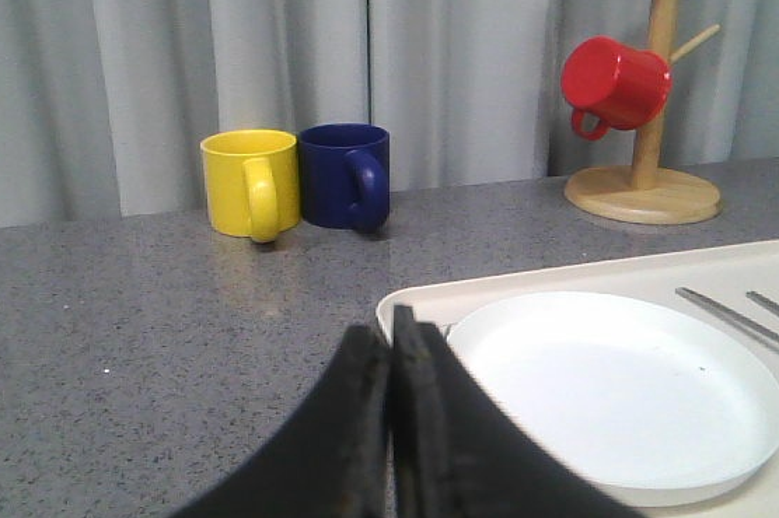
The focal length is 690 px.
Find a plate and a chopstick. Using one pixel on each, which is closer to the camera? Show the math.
Plate: pixel (633, 391), depth ≈ 40.7 cm
Chopstick: pixel (753, 328), depth ≈ 46.9 cm
Comparison: 40.7 < 46.9
Answer: plate
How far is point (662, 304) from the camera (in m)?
0.501
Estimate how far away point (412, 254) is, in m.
0.593
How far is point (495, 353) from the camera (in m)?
0.444
